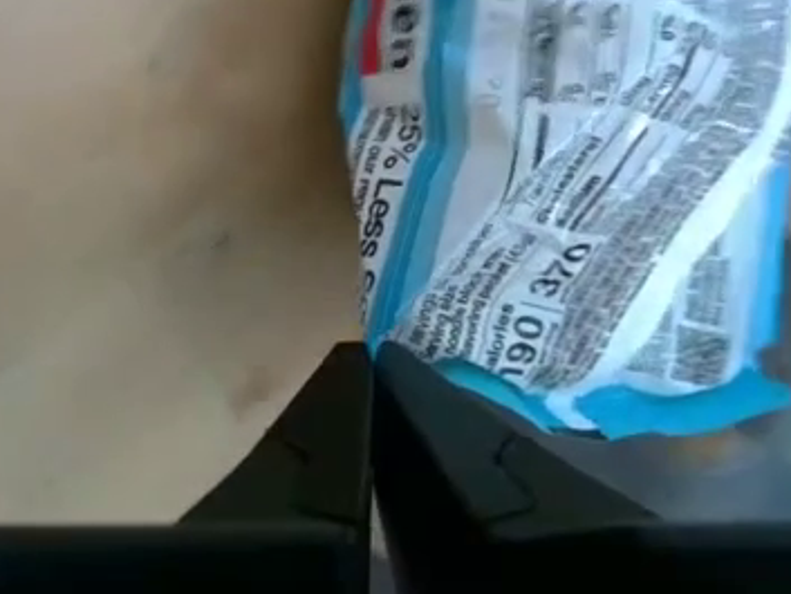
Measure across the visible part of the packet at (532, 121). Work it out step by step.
Actual size ≈ 6.9 cm
Edges: (342, 111), (787, 136)
Size in the image = √((787 - 342)² + (136 - 111)²) = 446 px
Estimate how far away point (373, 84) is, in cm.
10.6
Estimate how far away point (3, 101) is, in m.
0.08
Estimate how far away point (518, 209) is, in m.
0.10
